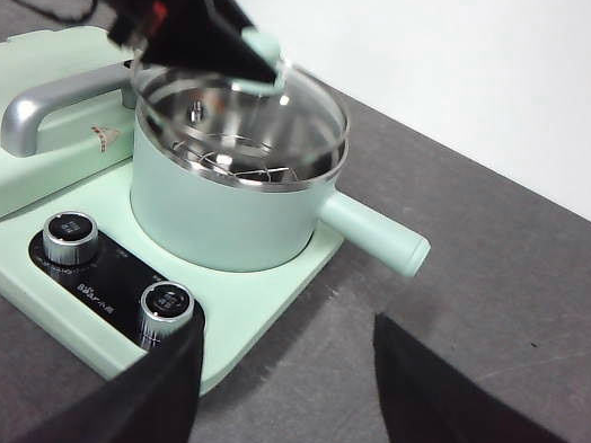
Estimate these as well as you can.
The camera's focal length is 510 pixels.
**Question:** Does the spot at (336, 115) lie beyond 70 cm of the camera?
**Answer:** no

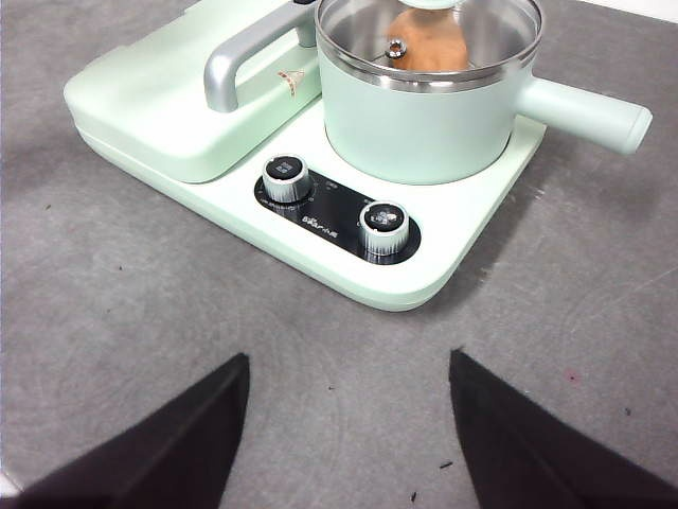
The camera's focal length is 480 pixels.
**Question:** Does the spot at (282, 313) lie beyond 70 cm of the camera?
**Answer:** no

